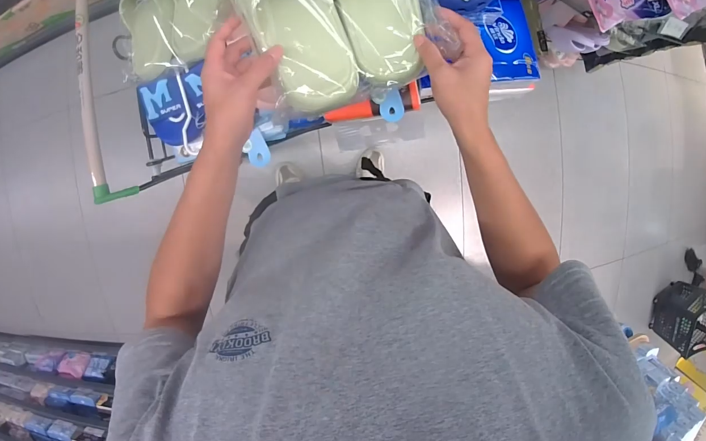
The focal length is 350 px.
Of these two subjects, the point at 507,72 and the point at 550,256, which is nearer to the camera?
the point at 550,256

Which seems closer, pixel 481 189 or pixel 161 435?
pixel 161 435

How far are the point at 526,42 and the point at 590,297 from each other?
1.474 feet

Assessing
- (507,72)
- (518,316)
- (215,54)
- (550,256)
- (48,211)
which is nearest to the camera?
(518,316)

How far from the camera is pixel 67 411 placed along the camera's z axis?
3.251ft

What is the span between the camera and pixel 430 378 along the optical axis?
0.203 metres

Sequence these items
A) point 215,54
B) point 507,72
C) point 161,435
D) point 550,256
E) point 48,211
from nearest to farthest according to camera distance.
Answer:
point 161,435
point 215,54
point 550,256
point 507,72
point 48,211

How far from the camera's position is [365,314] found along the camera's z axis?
26.6cm

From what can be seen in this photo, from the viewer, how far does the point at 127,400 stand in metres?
0.208

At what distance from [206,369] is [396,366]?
0.433ft

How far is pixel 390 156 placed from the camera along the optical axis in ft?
4.772

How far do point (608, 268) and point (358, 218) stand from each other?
2059 mm

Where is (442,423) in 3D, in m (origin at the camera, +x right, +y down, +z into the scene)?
(0.055, 0.118, 0.176)

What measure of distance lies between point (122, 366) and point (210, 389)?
0.458ft

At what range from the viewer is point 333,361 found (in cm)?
22.1

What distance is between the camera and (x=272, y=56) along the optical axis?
0.321 metres

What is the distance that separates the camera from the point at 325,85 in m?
0.348

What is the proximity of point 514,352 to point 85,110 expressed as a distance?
2.190 feet

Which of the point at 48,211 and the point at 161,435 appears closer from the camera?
the point at 161,435

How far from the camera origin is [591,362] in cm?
19.6

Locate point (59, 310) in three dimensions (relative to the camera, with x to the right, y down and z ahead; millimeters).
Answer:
(-1646, 527, 1422)

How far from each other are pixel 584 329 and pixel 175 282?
0.392m

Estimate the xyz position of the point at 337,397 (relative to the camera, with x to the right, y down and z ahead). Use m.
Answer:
(-0.008, 0.109, 0.196)
